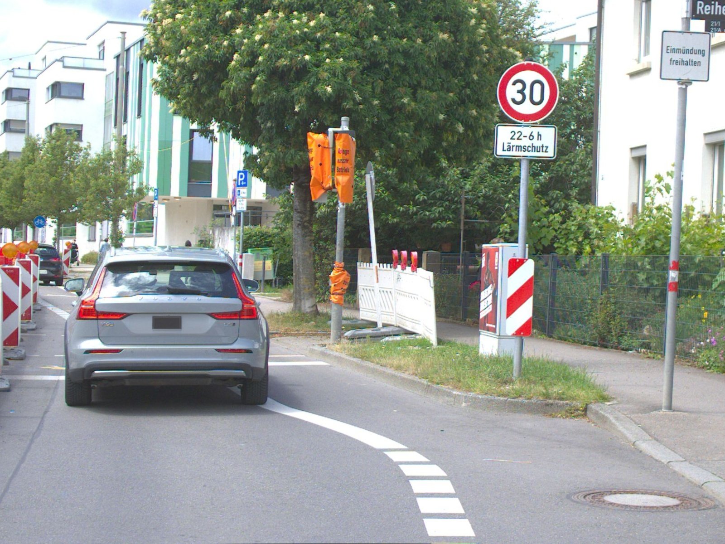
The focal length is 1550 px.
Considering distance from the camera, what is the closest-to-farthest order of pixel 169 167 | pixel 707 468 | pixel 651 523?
1. pixel 651 523
2. pixel 707 468
3. pixel 169 167

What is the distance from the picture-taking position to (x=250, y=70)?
23856mm

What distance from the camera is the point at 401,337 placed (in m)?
23.1

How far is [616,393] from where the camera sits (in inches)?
556

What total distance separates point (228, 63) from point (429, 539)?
17.5 m

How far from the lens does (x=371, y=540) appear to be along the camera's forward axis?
7994mm

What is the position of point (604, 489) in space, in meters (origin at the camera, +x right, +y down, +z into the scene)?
(1.53, 1.37, 9.83)

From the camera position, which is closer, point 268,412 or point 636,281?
point 268,412

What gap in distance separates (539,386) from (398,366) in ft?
11.0

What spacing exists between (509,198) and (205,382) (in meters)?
21.0

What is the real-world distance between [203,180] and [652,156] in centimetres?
4637

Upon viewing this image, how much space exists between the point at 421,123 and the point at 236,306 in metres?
12.0

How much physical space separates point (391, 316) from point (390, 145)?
307 centimetres

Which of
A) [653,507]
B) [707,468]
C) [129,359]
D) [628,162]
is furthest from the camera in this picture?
[628,162]

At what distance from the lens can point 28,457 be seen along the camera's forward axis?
11.0 metres

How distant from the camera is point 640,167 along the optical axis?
30414 mm

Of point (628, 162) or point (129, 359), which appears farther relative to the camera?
point (628, 162)

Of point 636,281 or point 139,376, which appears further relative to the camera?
point 636,281

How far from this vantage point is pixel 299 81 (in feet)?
78.4

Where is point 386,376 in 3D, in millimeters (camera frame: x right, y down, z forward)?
(276, 1177, 17572)

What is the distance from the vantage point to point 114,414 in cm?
1386

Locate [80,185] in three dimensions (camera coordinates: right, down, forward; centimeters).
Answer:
(-1371, -420, 7527)

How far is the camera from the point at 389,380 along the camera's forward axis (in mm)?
17261
